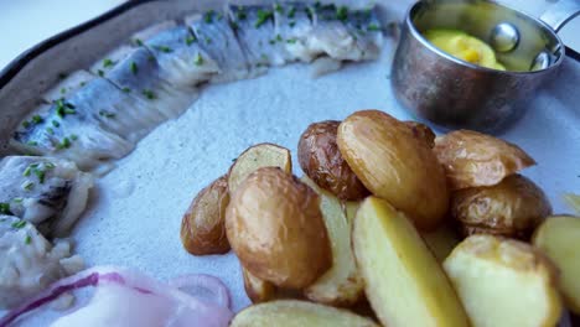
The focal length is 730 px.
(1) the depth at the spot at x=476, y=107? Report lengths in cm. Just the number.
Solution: 32.0
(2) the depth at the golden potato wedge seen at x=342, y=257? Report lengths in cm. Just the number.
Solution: 22.9
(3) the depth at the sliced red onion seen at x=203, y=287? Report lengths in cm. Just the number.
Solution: 26.0
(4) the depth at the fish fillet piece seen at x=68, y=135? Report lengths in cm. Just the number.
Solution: 30.4
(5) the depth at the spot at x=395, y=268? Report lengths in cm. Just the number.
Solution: 21.1
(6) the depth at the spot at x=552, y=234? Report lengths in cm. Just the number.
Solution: 22.4
